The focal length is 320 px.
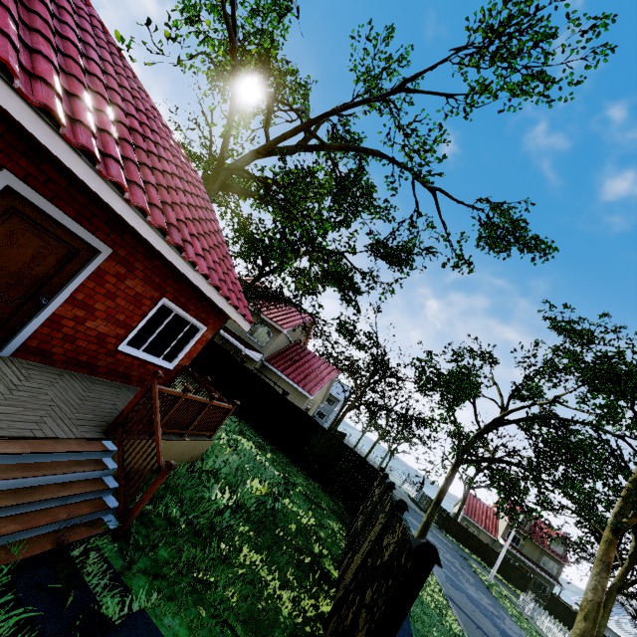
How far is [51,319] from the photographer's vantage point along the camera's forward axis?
5203 millimetres

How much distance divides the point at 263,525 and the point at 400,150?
17047 millimetres

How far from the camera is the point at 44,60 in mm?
3699

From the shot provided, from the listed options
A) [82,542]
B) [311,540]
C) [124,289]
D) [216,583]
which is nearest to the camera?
[82,542]

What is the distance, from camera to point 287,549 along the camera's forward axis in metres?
7.05

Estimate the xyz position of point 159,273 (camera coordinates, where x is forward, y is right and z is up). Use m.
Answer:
(6.48, -3.23, 0.92)

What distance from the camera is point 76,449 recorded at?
13.5 ft

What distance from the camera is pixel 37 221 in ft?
14.4

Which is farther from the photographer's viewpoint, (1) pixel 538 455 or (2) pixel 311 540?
(1) pixel 538 455

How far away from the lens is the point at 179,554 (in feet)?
15.9

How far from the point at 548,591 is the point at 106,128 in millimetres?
65135

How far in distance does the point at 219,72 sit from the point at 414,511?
4766 cm

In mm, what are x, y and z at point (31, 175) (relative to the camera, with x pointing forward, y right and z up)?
(4043, -3645, 1813)

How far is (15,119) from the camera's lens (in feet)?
10.9

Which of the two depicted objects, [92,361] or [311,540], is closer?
[92,361]

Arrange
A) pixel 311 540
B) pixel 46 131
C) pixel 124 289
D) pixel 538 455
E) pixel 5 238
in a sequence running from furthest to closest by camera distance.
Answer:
pixel 538 455 > pixel 311 540 > pixel 124 289 > pixel 5 238 > pixel 46 131

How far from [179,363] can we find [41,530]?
17.4 ft

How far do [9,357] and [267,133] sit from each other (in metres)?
19.0

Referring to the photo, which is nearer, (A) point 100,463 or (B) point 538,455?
(A) point 100,463

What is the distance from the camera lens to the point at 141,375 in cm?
765

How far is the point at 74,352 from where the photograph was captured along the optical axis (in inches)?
231

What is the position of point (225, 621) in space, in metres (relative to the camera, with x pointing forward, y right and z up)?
(4.35, -1.27, -4.14)

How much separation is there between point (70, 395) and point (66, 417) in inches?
30.9
